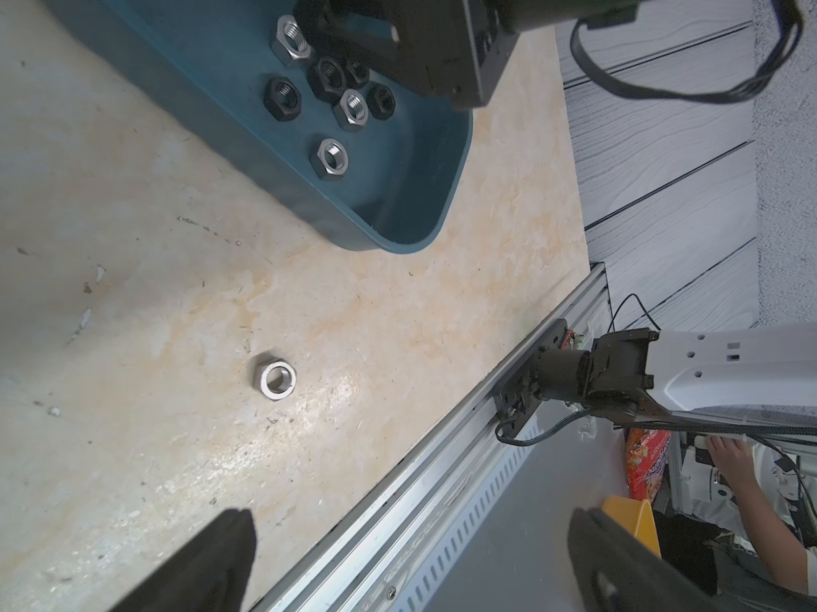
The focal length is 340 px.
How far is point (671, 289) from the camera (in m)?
0.66
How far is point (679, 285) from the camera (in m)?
0.65
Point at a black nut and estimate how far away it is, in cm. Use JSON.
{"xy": [283, 98], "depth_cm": 22.8}
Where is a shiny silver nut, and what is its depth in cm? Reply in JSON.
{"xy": [351, 111], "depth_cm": 26.5}
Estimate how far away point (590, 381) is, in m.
0.39
